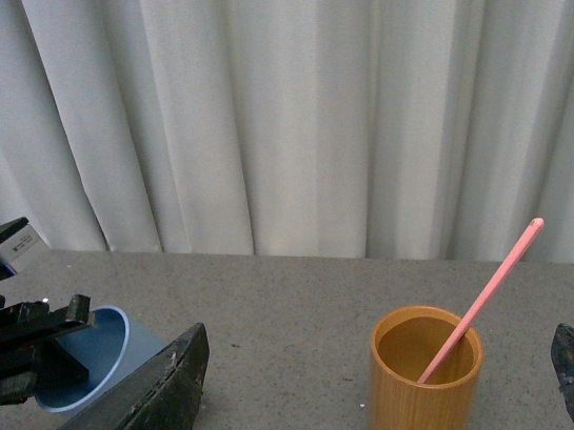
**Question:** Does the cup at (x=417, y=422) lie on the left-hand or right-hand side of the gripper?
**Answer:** Easy: right.

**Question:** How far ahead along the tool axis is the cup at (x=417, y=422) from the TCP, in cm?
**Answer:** About 11.7 centimeters.

